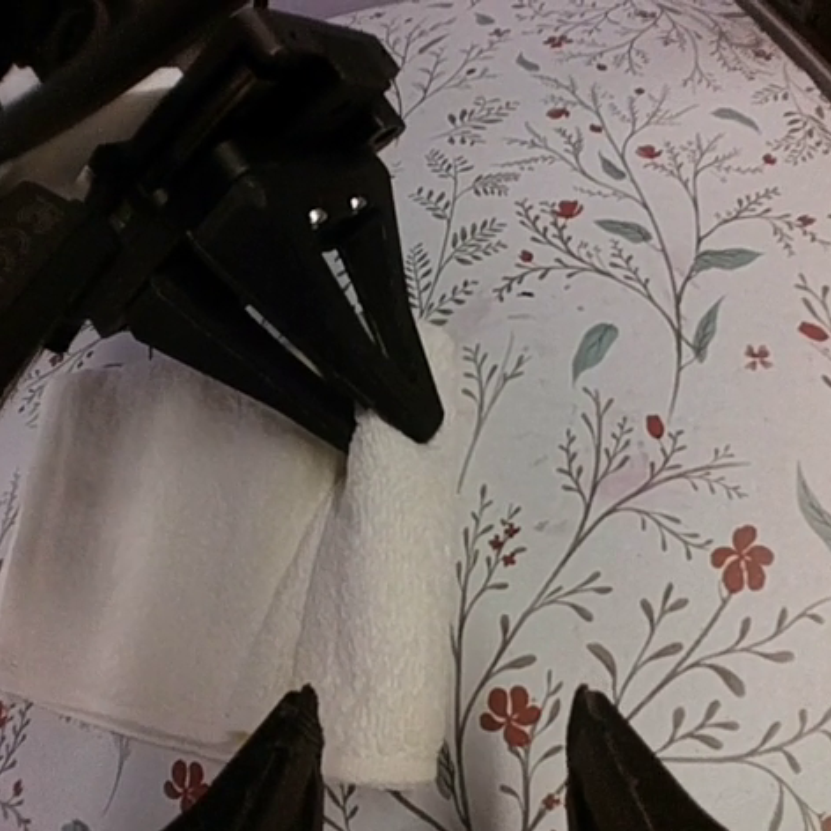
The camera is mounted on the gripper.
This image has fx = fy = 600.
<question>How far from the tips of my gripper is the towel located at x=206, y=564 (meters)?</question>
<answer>Close to 0.105 m.</answer>
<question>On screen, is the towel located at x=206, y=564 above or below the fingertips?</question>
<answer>In the picture, the towel located at x=206, y=564 is above the fingertips.</answer>
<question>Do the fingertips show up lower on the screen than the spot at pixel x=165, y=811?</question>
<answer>No.</answer>
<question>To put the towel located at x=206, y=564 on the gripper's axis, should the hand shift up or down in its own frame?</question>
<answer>Go down.</answer>
